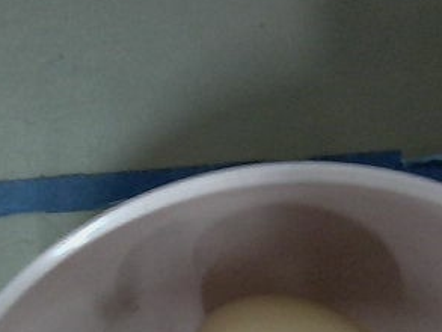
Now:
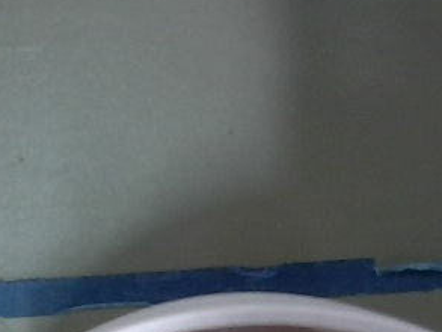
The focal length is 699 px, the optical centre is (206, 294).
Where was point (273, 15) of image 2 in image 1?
out of view
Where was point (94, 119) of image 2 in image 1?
[129, 15]
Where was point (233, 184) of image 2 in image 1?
[264, 78]
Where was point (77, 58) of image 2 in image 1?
out of view
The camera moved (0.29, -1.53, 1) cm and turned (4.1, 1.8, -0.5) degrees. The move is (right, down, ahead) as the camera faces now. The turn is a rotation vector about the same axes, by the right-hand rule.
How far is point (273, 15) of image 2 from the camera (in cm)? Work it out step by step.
Same point in image 1: out of view, so can't triangulate
Depth ≈ 16.6 cm
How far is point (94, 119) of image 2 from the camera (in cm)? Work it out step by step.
Same point in image 1: (129, 15)
Lens distortion: small
Without the rotation = (129, 15) rotated by (-4.1, -1.8, 0.5) degrees = (111, 70)
Parallax in y = 70 − 119 = -49 px
Pixels from centre = 70 − 294 = -224 px
Depth = (focal length × move down − pixels from centre × move ahead) ÷ parallax = (699 × (-1.53) − (-224) × 1) ÷ (-49) = (-1069.47 − (-224)) ÷ (-49) = -845.47 ÷ (-49) = 17.3 cm
